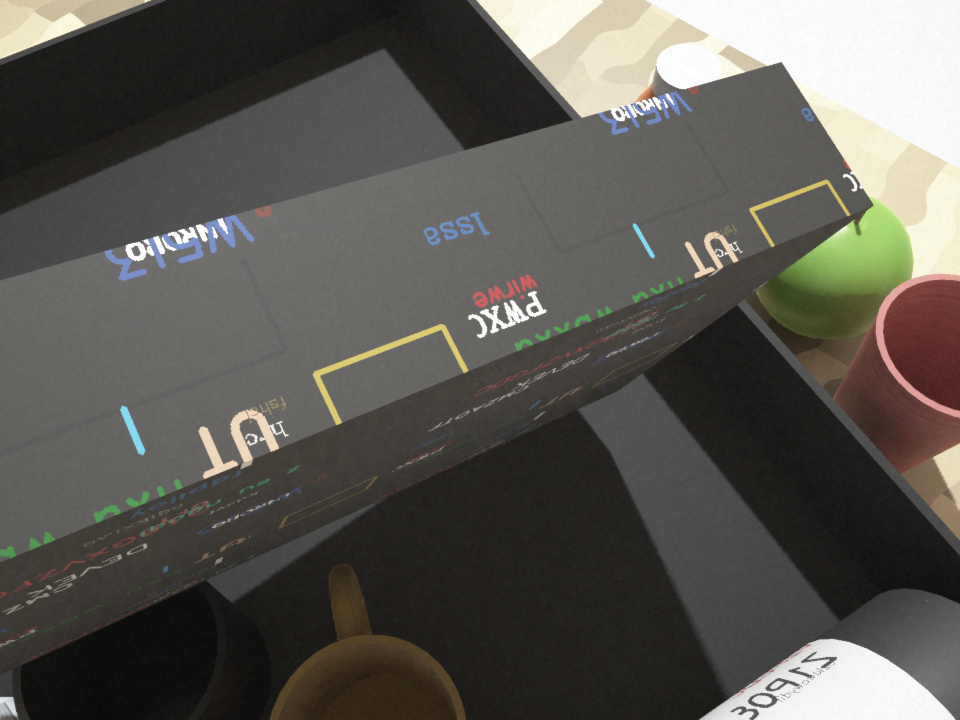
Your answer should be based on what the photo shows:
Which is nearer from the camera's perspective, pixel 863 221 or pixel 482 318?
pixel 482 318

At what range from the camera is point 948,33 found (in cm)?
175.6

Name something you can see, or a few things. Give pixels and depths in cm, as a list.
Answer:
- mug (366, 671): 36.9 cm

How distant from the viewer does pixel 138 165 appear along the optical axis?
52.2 centimetres

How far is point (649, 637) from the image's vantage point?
394mm

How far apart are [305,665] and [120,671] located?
0.399ft

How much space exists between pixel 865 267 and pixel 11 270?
1.471ft

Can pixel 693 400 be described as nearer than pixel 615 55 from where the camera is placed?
Yes

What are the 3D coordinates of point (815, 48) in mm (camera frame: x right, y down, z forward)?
(666, -618, 1737)

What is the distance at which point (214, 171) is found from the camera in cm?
52.0

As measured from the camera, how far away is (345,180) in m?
0.52

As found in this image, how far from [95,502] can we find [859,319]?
366 mm

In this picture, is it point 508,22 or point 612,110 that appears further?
point 508,22

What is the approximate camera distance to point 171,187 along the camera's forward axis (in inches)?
20.24

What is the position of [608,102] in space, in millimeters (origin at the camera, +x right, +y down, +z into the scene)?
(81, -161, 549)

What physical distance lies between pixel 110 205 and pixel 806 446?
1.314 feet

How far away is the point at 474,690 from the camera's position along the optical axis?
0.38 meters

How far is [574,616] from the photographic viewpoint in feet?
1.31
